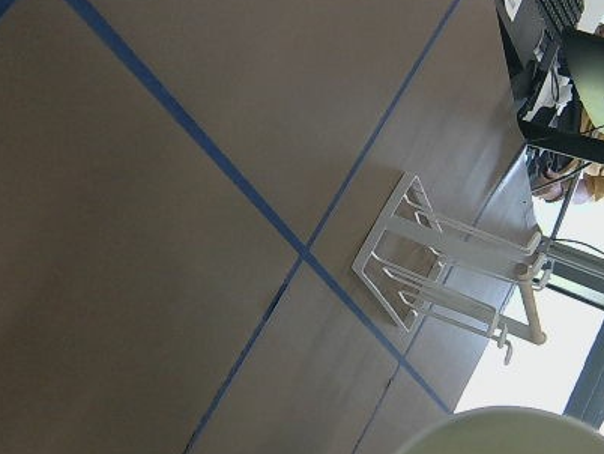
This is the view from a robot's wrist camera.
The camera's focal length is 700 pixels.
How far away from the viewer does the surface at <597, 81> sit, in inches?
43.2 inches.

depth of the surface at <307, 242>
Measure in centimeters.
68.5 centimeters.

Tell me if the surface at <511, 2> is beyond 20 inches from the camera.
Yes.

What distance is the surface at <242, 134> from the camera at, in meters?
0.546 meters.

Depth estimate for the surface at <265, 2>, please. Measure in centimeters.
51.2 centimeters.

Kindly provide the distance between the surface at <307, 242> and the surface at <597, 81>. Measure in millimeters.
667 millimeters.

